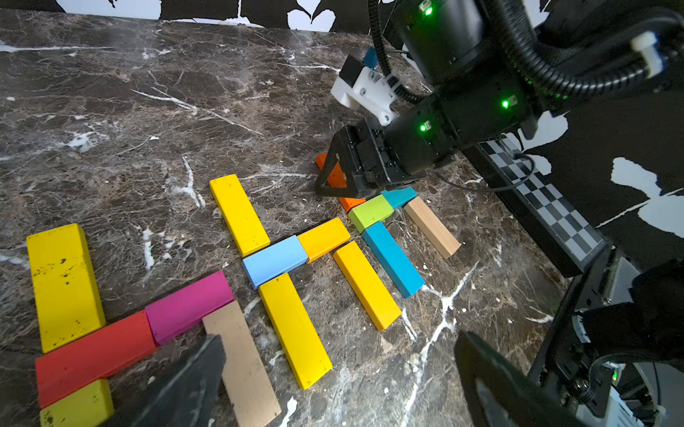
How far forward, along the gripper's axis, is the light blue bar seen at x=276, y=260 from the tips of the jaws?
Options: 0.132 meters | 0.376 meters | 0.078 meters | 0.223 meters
0.132 meters
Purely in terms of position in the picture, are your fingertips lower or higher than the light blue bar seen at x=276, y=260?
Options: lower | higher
lower
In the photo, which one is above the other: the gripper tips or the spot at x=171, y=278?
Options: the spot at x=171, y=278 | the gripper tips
the spot at x=171, y=278
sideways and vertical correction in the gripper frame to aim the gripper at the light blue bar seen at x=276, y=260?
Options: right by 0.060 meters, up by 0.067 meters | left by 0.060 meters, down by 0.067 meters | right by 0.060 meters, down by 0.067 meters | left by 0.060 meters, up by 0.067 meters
left by 0.060 meters, down by 0.067 meters
